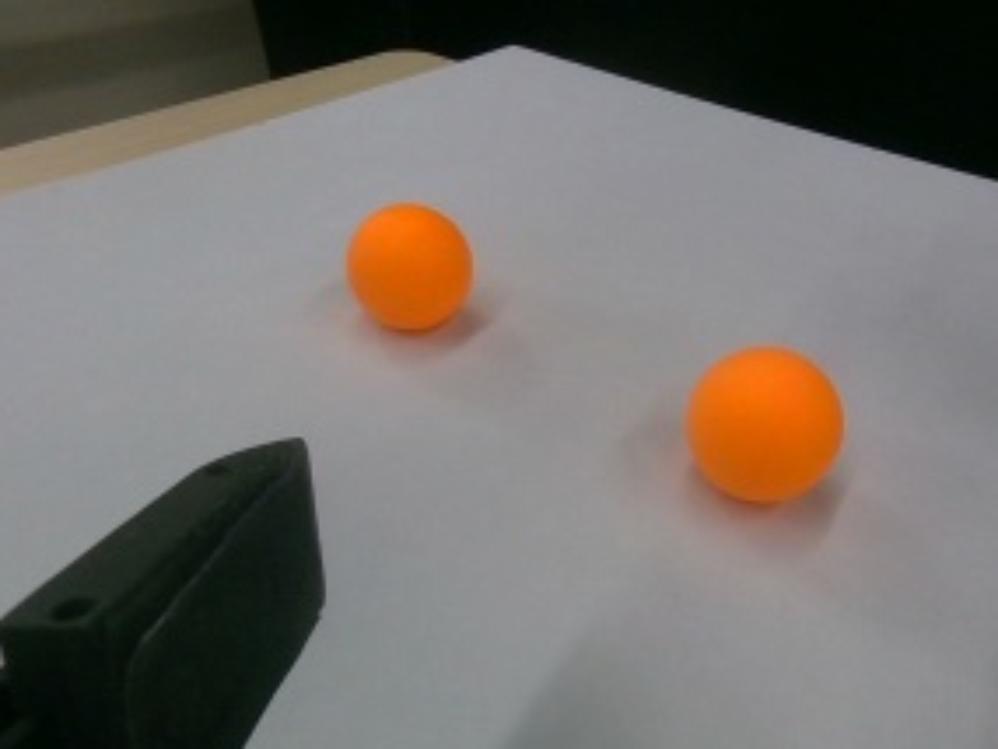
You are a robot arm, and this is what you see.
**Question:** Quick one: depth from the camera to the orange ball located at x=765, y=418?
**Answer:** Around 18.1 cm

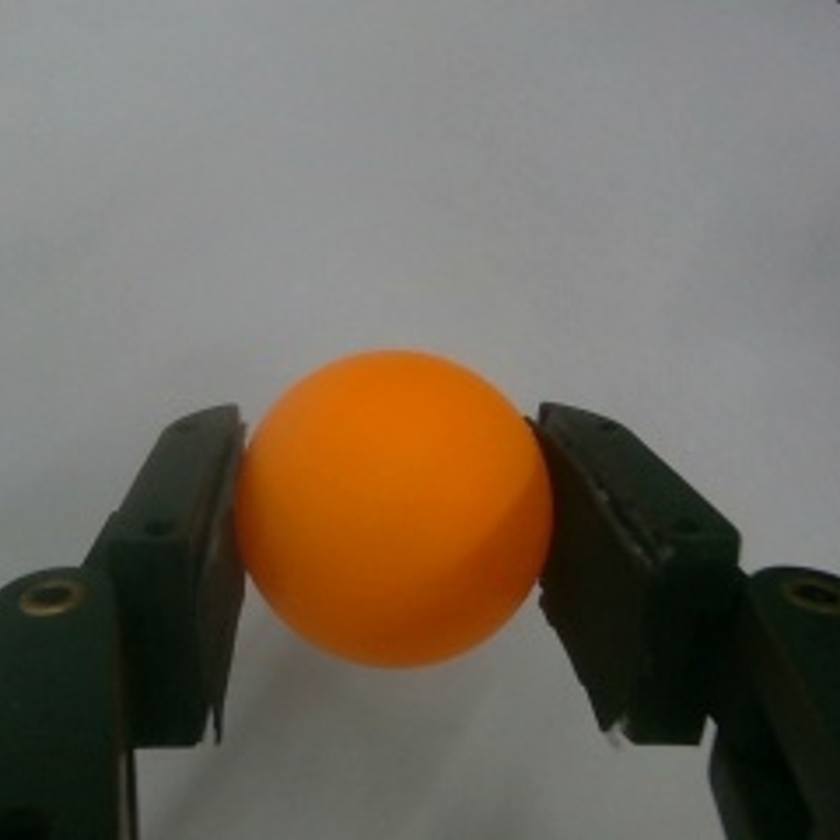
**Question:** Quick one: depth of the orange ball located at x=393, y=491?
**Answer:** Around 7.0 cm

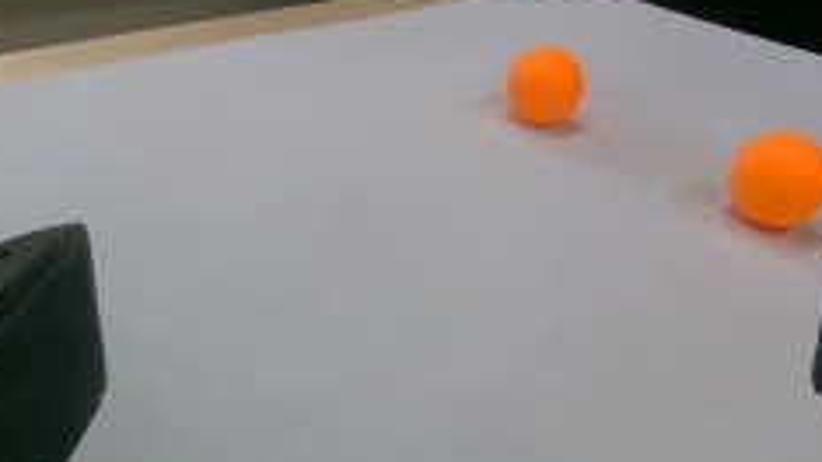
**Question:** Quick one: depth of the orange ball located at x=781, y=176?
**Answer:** Around 30.5 cm

